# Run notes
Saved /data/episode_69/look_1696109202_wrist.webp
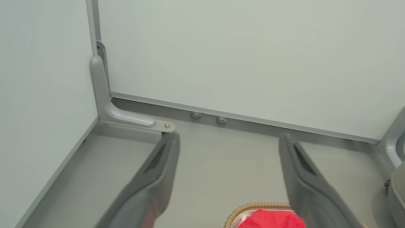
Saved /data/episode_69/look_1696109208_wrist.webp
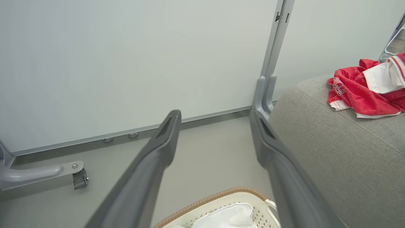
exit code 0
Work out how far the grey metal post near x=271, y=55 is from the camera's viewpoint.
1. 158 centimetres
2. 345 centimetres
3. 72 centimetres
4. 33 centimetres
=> 3.
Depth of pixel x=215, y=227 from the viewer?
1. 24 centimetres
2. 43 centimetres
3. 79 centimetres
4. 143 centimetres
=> 2.
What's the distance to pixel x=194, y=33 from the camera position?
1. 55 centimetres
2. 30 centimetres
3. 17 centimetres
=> 1.
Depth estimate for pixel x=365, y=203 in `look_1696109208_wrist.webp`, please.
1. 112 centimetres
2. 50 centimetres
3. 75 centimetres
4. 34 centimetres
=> 4.
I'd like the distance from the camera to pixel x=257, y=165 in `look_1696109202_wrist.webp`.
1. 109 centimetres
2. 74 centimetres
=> 2.
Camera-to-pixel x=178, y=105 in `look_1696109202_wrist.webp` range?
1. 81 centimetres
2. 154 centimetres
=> 1.
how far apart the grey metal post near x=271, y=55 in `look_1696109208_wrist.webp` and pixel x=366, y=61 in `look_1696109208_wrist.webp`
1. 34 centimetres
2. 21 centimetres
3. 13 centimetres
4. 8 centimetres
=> 1.
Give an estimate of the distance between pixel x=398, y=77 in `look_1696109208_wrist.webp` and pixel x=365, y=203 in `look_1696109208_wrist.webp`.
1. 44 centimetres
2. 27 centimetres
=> 2.
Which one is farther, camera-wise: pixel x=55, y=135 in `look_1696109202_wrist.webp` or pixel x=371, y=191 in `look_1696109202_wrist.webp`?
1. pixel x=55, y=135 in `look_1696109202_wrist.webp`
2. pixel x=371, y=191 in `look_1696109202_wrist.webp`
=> 2.
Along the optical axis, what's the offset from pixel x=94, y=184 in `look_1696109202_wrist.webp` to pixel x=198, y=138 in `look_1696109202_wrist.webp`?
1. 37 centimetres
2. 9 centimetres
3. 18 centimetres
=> 3.
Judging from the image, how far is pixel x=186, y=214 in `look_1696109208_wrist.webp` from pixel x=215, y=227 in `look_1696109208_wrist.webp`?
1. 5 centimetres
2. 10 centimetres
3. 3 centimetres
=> 2.
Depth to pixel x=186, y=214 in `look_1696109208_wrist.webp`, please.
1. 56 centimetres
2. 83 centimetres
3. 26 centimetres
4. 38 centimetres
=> 4.
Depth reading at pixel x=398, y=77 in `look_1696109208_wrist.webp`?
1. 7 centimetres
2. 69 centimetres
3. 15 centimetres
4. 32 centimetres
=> 4.
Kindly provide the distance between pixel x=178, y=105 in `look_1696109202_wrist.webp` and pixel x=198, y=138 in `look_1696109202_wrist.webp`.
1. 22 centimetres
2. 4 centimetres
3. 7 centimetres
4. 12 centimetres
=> 4.
